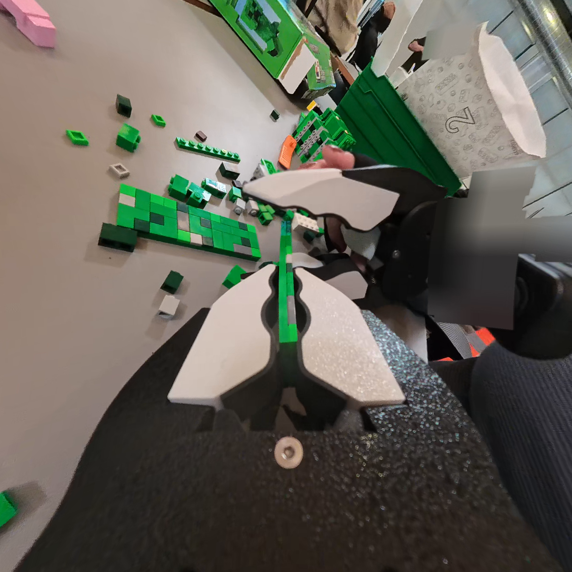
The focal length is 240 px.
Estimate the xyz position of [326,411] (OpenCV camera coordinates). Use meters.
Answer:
(0.012, 0.037, 0.071)

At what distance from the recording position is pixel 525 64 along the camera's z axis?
4.412 m

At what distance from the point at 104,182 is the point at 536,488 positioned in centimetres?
35.6

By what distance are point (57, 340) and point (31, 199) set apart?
7.3cm

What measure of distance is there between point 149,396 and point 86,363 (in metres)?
0.064

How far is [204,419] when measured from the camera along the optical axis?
0.060m

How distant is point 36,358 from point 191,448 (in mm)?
90

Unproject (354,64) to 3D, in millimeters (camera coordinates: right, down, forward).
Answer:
(538, -1743, 1889)

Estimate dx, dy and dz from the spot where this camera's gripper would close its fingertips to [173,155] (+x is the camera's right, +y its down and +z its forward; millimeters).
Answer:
(-90, -96, 49)

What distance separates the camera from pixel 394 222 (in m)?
0.165

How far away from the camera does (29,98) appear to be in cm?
13.9

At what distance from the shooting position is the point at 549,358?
0.106 meters

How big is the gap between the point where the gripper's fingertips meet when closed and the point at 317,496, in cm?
11.1

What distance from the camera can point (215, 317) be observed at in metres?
0.090

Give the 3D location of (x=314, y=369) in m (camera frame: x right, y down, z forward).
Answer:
(0.008, 0.025, 0.071)

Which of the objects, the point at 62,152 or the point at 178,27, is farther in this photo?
the point at 178,27

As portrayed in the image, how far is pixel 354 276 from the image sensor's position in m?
0.171

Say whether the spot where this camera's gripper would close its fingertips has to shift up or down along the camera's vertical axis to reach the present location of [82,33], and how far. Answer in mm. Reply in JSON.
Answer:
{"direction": "up", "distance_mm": 189}

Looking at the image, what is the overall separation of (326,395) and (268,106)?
1.404ft

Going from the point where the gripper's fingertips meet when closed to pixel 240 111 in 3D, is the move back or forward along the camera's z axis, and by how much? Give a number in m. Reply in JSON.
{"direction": "forward", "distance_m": 0.155}

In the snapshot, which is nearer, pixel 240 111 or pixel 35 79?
pixel 35 79

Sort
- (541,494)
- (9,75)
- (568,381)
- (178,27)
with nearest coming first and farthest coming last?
(9,75)
(541,494)
(568,381)
(178,27)

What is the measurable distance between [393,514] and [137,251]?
0.155m

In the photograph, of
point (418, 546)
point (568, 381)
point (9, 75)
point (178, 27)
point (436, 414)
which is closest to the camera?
point (418, 546)

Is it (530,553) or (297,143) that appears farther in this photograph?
(297,143)

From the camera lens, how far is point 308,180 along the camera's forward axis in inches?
5.19

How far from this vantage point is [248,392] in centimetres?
6.7
